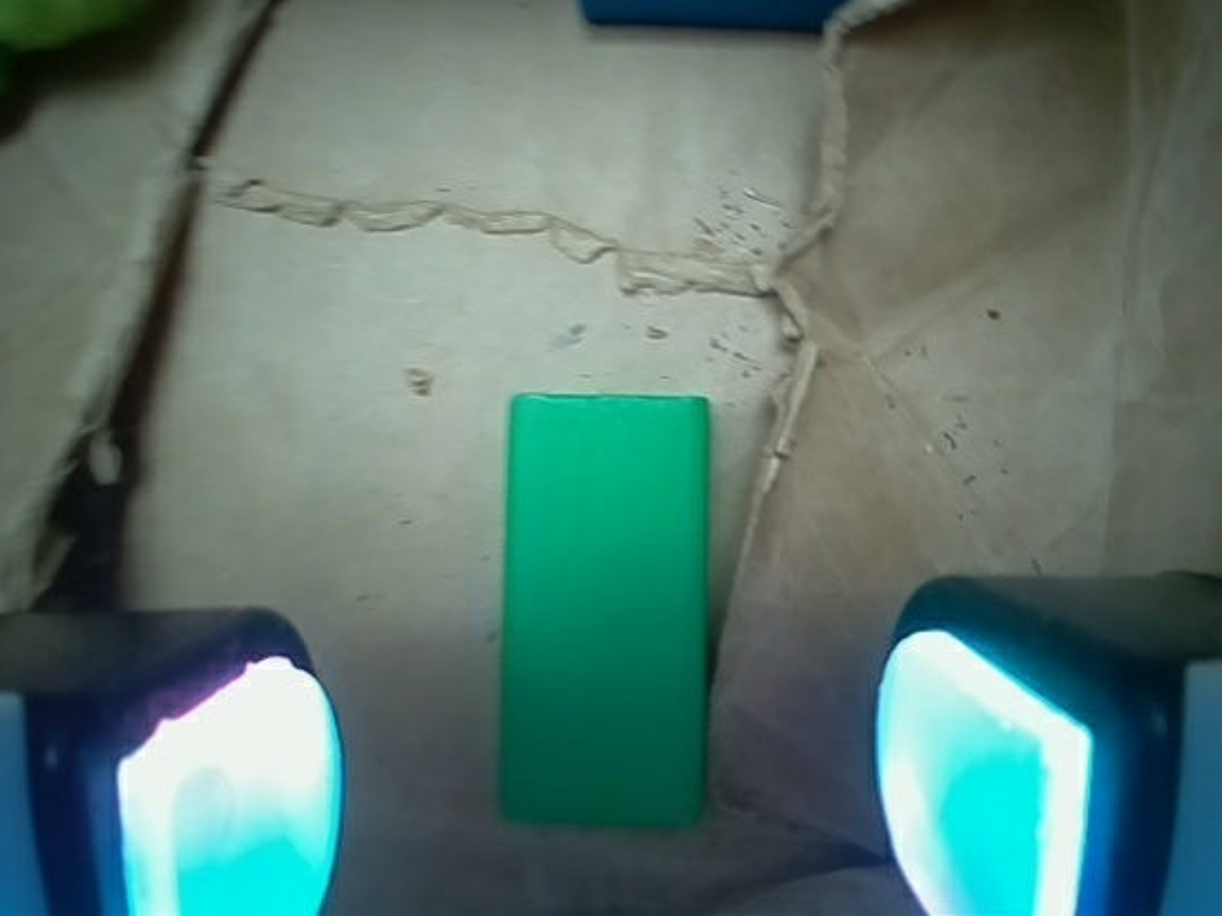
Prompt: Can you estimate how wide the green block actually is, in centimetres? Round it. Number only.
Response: 3

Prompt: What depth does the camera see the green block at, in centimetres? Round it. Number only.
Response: 10

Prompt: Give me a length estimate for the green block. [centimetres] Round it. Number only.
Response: 6

